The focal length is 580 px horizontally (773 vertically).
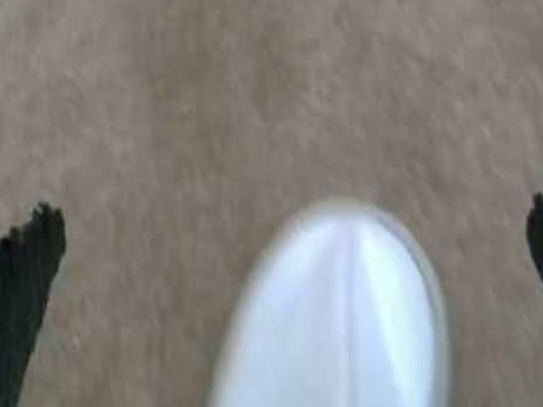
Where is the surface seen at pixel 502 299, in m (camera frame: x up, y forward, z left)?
(-0.037, 0.291, -0.116)

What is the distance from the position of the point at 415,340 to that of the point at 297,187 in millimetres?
119

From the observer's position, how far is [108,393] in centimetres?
32.2

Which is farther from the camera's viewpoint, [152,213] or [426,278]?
[152,213]

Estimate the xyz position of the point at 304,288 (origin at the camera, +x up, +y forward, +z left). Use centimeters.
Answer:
(-3.2, 28.5, -1.6)

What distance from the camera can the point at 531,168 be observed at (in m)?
0.32

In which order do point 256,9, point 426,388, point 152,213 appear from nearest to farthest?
point 426,388
point 152,213
point 256,9

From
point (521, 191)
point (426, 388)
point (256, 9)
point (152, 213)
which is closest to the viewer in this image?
point (426, 388)

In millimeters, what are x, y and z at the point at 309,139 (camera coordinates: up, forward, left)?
(31, 377, -24)

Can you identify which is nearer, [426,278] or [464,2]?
[426,278]

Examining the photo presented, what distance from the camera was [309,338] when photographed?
272mm

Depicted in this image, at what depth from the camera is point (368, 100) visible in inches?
14.93

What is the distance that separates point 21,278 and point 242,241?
24.9cm

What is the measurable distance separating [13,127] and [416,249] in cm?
34.2

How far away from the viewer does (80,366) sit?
0.34 meters

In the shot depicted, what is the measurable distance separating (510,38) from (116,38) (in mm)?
309

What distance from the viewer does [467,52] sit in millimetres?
377

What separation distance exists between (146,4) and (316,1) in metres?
0.15

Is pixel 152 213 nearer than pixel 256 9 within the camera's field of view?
Yes

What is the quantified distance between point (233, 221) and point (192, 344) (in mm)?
66

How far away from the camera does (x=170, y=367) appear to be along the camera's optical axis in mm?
320

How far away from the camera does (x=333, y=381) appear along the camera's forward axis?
258 mm

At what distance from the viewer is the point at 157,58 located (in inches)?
18.12
